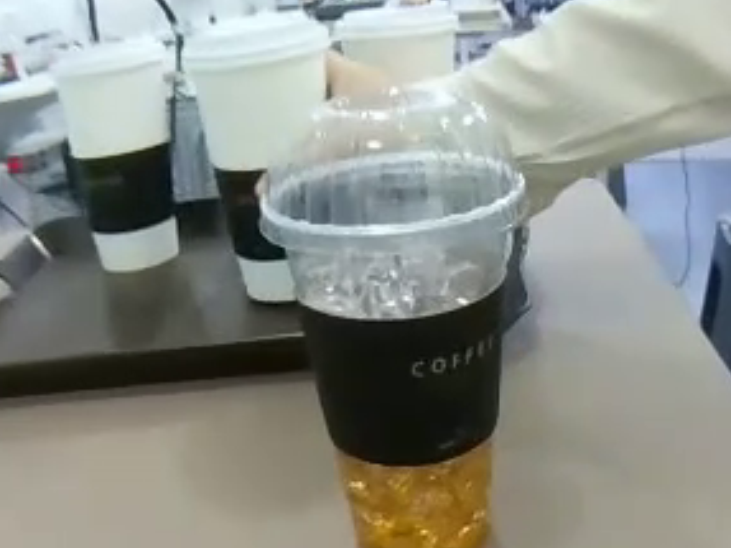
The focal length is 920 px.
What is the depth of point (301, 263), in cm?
29.9
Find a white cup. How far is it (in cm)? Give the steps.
Position in the image: (406, 42)
Opposite edges: (343, 51), (455, 38)
Size in the image = sqrt((455 - 343)^2 + (51 - 38)^2) = 113 px
Real size: about 7.7 cm
Distance = focal length * real size / size in the image = 920 * 7.7 / 113 = 62.7 cm
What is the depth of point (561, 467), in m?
0.419
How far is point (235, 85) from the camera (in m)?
0.520
